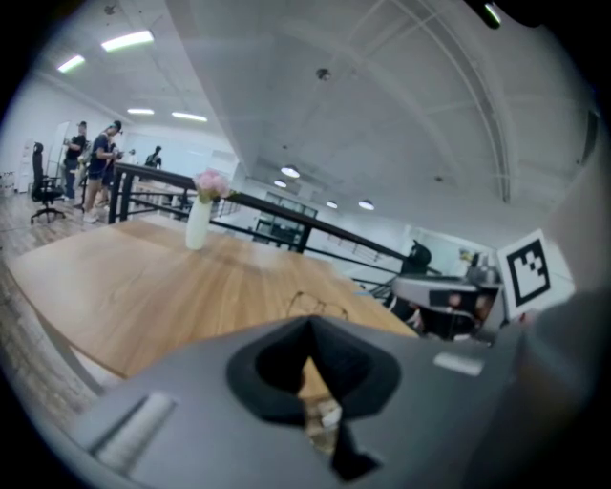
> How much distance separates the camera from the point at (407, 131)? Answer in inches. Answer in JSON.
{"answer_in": 86.8}
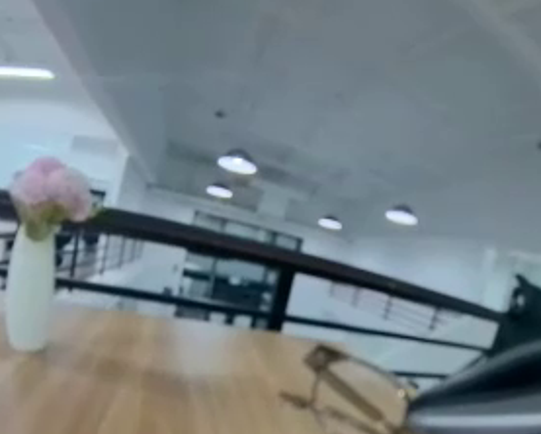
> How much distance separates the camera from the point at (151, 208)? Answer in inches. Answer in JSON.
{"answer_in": 259.1}
